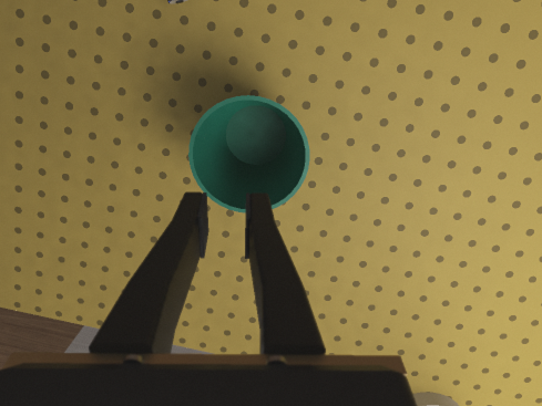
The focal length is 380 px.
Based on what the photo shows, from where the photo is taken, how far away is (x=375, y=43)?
309mm

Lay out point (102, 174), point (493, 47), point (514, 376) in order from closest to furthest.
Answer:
point (493, 47), point (102, 174), point (514, 376)

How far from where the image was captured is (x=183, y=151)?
34.7 cm

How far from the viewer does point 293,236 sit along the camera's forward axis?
1.234ft

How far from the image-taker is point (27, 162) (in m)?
0.355

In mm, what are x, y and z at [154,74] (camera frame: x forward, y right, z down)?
(322, -103, -113)

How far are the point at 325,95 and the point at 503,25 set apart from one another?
0.150 metres

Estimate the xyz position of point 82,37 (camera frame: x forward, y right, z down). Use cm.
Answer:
(31.2, -16.3, -14.4)

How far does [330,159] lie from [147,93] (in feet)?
0.577

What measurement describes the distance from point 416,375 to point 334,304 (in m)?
0.129

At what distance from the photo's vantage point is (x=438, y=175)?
1.147 feet

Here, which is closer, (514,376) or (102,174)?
(102,174)

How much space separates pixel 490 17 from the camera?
0.300m

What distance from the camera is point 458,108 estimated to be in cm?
32.7

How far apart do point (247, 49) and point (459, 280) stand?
30.3 centimetres

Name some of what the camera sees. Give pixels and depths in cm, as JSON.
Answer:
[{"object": "cup", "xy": [248, 152], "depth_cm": 34.2}]

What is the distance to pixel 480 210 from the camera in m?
0.361

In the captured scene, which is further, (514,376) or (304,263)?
(514,376)
